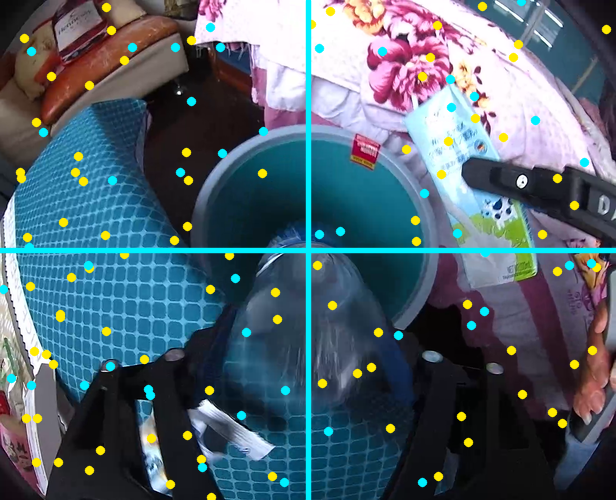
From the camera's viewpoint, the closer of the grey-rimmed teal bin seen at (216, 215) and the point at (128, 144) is the grey-rimmed teal bin seen at (216, 215).
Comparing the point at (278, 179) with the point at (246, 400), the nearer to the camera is the point at (246, 400).
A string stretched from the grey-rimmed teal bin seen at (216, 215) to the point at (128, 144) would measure 9.4 inches.
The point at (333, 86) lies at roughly 12.2 inches from the camera.
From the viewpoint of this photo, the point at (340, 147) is 9.9 inches away.
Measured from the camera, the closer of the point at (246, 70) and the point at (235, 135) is the point at (246, 70).
